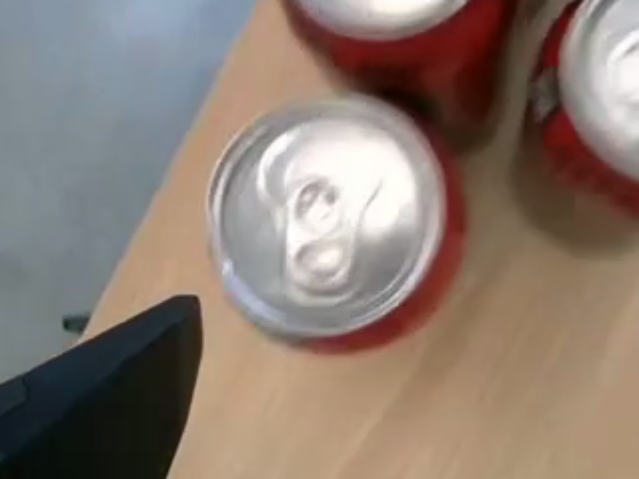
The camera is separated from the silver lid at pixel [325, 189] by 14 cm.
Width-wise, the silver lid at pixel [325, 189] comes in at 5 cm.
